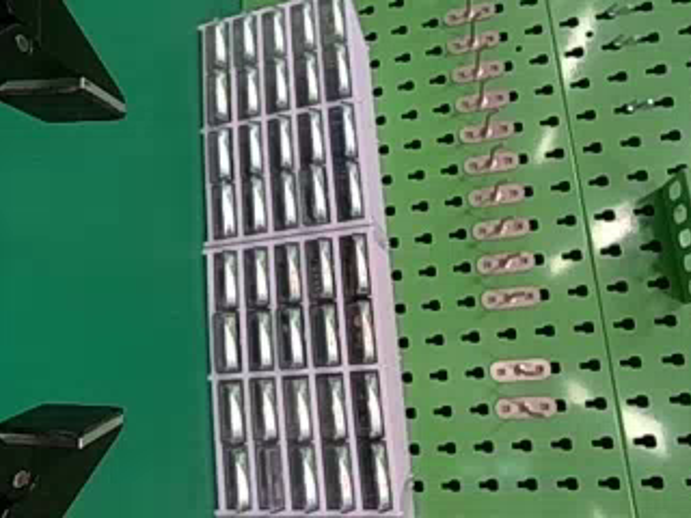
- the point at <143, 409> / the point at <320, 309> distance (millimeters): 216
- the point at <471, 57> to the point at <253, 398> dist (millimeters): 595
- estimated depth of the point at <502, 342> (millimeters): 654
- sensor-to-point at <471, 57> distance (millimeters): 726
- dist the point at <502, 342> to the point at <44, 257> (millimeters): 555
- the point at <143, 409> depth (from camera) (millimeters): 455
